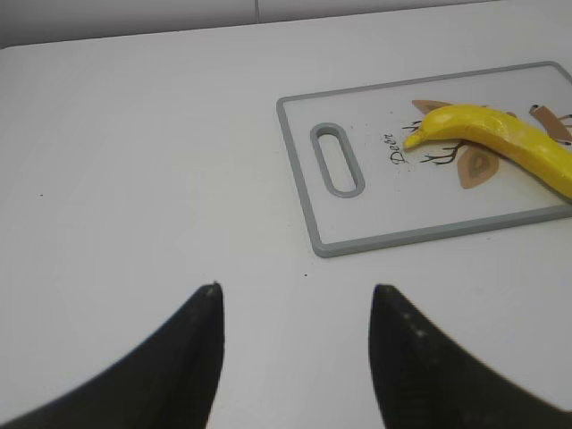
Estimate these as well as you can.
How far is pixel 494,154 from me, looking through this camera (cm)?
Roughly 46.1 centimeters from the viewpoint.
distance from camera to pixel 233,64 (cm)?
58.7 centimeters or so.
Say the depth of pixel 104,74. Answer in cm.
It's about 58.1 centimeters away.
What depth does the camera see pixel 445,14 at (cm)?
It's roughly 64.9 centimeters from the lens.
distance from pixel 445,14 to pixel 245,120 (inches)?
About 14.1 inches.
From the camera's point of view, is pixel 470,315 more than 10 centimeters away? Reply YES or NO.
YES
